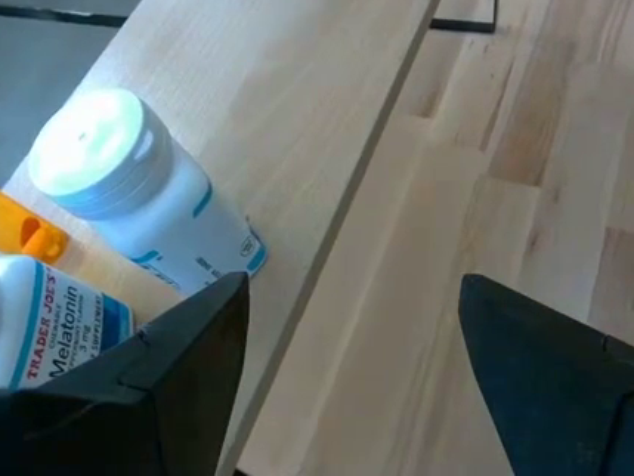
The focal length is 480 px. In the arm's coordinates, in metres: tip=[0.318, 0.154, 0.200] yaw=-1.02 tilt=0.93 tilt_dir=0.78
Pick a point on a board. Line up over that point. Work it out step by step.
Board: at (287, 107)
Going straight down, the gripper lands at: (443, 422)
Gap right in the image: about -0.046 m
Gap up in the image: about 0.126 m
Image right, in the arm's axes = (cos(yaw), sin(yaw)) = (cos(-1.02), sin(-1.02)) = (0.523, -0.852)
Image up, in the arm's axes = (-sin(yaw), cos(yaw)) = (0.852, 0.523)
Move = gap right * image right + gap up * image up = -0.046 * (0.523, -0.852) + 0.126 * (0.852, 0.523) = (0.083, 0.105) m
Goal = tip + move = (0.318, 0.154) + (0.083, 0.105) = (0.401, 0.259) m
Length of the move = sqrt(0.083^2 + 0.105^2) = 0.134 m
Lined up before the move (within 0.02 m)? 0.134 >= 0.02, so no
